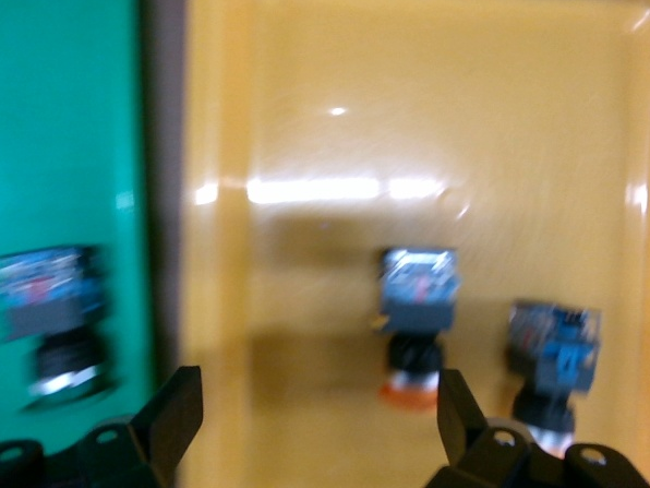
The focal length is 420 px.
Input: If the end effector travels 4.8 cm straight along where it's pointed, does it stop short of the yellow tray near (437, 95)?
Output: yes
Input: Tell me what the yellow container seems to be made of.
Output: It seems to be made of smooth, shiny plastic.
Input: Tell me whether the yellow tray near (437, 95) is left or right of the end effector. Reply in plain English.
Output: I'd say right.
Input: Am I supposed to move up or down in my camera frame to point at the point near (56, 313)? Reply in plain English.
Output: Up from the camera's view.
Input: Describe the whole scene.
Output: A green tray on the left and a larger yellow tray on the right are seen from above, with a dark gap between them. One small switch-like part lies in the green tray and two lie in the yellow one. Black gripper fingers reach in from the bottom edge, and the picture is blurry.
Input: In the image from the wrist camera, what shift lines the gripper up on the green tray near (67, 95)? Reply in plain English.
Output: Roughly 13.7 cm to the left and 12.1 cm up.
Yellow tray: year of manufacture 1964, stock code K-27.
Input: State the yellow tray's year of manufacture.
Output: The yellow tray was made in 1964.
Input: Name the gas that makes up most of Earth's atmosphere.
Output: Nitrogen makes up most of Earth's atmosphere.
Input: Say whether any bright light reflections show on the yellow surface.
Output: Yes, bright reflections show on the yellow surface.
